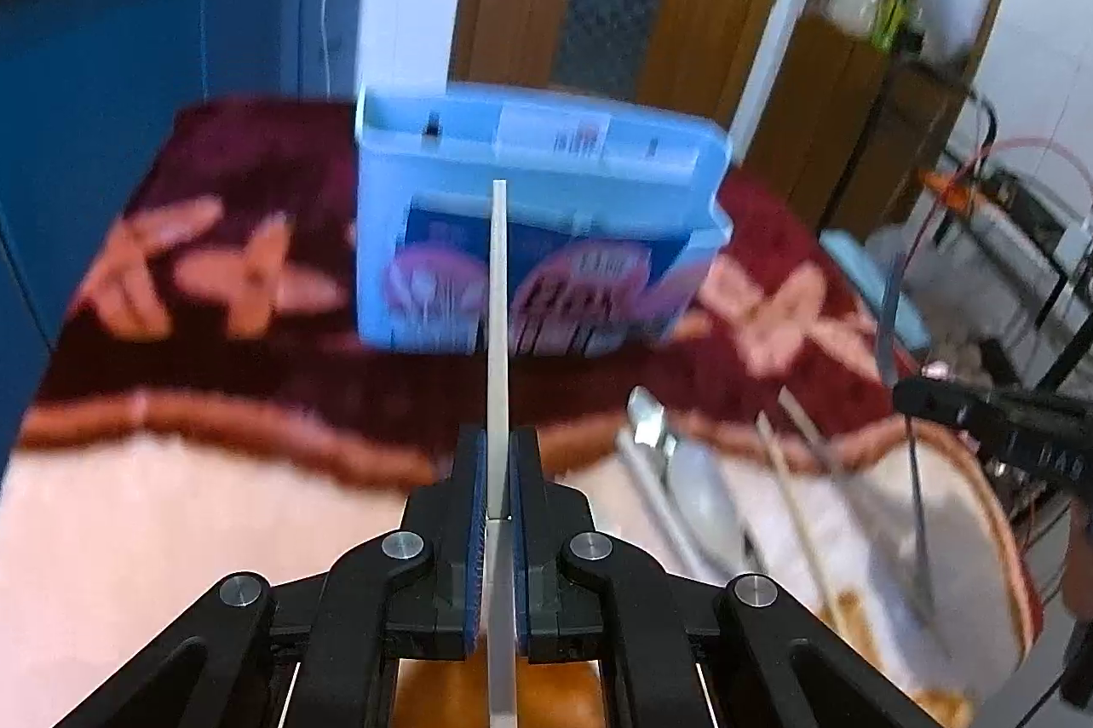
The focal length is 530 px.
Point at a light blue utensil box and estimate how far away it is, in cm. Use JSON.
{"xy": [620, 227], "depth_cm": 21.0}
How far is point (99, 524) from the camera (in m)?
0.155
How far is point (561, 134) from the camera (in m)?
0.261
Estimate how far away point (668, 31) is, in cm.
128.7
